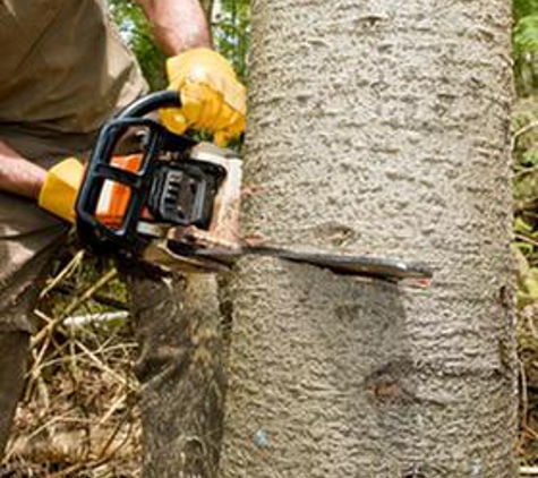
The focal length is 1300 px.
(1) Along the viewing direction, how far away is the surface at (x=445, y=178)?
a: 0.6 m b: 1.3 m c: 0.9 m
Solution: b: 1.3 m
(2) What's the z-distance of the yellow work glove at (x=206, y=95) from the camera?
a: 2.9 m b: 1.0 m c: 1.7 m d: 0.6 m
Solution: c: 1.7 m
(3) How far apart, point to point, are the yellow work glove at (x=206, y=95) and the surface at (x=423, y=199)?
a: 1.0 m b: 0.5 m
Solution: b: 0.5 m
(4) Measure the surface at (x=445, y=178) to the surface at (x=282, y=336), straight line.
Solution: 0.2 m
